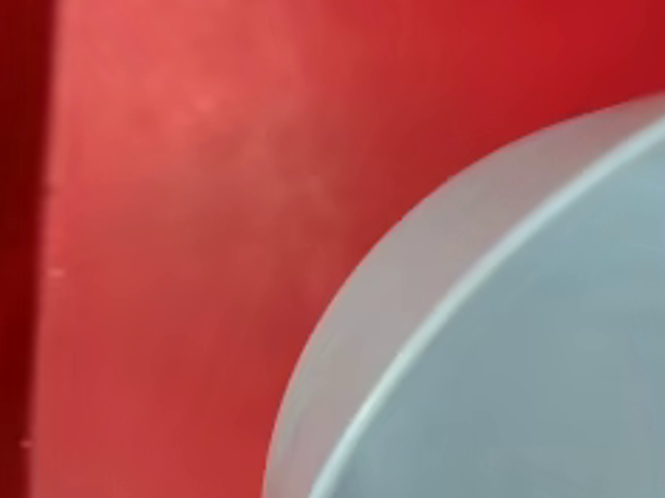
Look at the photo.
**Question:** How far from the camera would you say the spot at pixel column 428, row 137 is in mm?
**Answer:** 165mm

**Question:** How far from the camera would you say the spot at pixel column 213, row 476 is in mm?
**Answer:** 180mm

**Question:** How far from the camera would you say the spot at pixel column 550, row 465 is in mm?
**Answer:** 111mm

